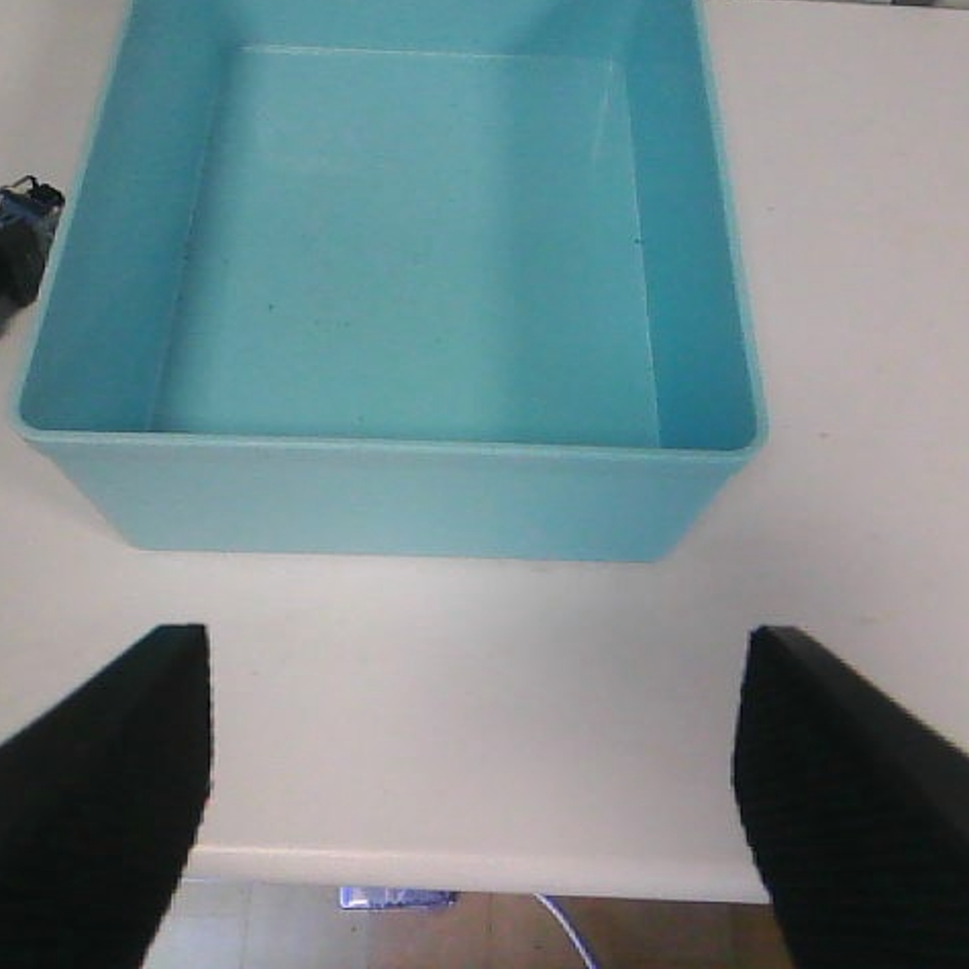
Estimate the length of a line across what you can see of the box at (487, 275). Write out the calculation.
True span: about 23.4 cm
Endpoints: (47, 275), (739, 275)
Span in the image = 739 - 47 = 692 px
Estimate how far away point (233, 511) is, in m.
0.359
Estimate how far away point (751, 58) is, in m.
0.559
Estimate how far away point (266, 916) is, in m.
1.053
